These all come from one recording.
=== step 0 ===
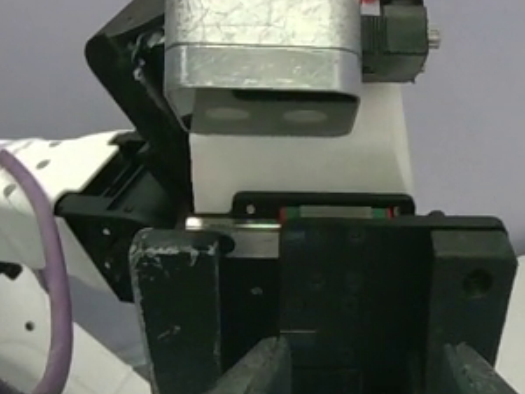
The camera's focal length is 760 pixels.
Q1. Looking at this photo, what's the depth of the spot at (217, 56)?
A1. 0.164 m

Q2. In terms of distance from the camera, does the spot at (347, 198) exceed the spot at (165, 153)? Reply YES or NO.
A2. NO

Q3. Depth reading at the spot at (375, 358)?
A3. 0.213 m

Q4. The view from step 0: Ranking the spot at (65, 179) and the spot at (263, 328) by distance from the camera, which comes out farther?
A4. the spot at (65, 179)

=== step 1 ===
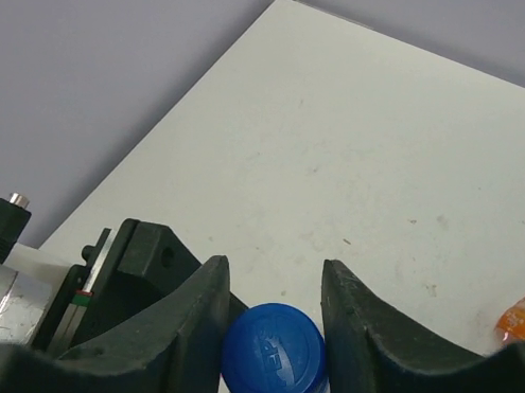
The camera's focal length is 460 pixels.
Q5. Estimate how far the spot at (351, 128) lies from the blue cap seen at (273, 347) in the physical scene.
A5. 0.623 m

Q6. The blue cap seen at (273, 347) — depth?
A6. 0.115 m

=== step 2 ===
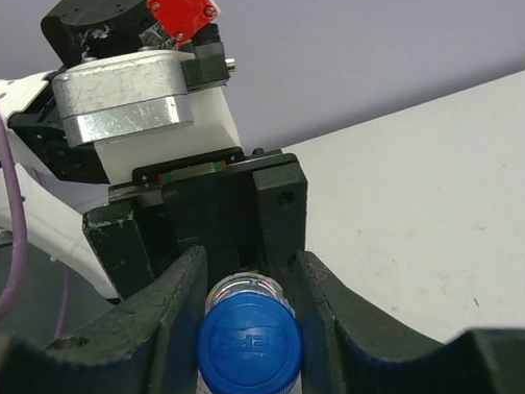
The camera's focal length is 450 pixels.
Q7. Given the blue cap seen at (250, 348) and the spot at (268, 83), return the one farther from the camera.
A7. the spot at (268, 83)

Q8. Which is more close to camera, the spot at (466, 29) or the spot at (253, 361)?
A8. the spot at (253, 361)

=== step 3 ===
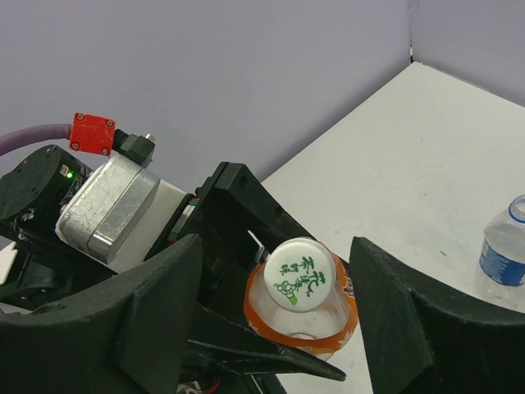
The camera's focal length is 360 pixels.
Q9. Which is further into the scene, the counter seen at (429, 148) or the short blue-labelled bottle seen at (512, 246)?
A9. the counter

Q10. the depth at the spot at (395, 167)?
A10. 0.723 m

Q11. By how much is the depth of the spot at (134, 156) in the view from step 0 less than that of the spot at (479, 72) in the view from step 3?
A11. 0.370 m

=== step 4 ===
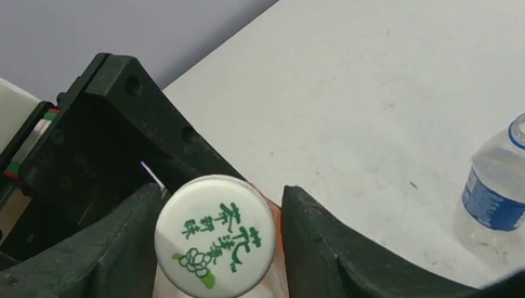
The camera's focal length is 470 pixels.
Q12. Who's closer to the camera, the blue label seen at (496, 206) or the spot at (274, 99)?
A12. the blue label seen at (496, 206)

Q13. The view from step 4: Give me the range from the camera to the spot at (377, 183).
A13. 0.627 m

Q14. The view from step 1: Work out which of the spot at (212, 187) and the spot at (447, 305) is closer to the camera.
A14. the spot at (447, 305)

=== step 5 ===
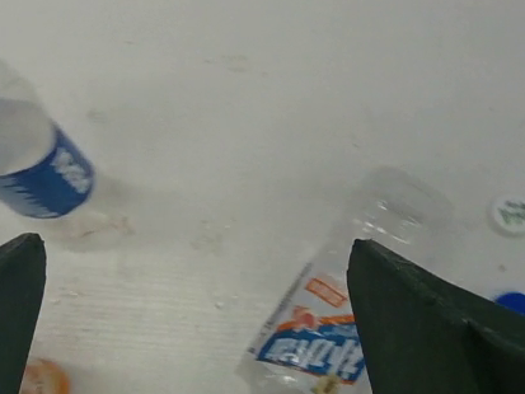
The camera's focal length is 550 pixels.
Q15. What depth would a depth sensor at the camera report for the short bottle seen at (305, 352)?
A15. 0.320 m

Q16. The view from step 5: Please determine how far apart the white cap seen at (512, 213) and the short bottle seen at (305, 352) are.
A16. 0.194 m

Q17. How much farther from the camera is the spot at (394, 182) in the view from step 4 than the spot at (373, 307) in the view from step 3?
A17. 0.514 m

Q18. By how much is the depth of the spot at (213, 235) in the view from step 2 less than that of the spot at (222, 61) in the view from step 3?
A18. 0.418 m

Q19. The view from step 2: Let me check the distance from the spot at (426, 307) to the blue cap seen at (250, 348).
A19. 0.573 m

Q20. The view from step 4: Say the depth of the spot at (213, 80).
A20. 0.766 m

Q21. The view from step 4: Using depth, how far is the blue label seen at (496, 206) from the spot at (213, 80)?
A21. 0.458 m

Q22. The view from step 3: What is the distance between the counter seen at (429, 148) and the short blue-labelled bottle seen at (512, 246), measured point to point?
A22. 0.357 m

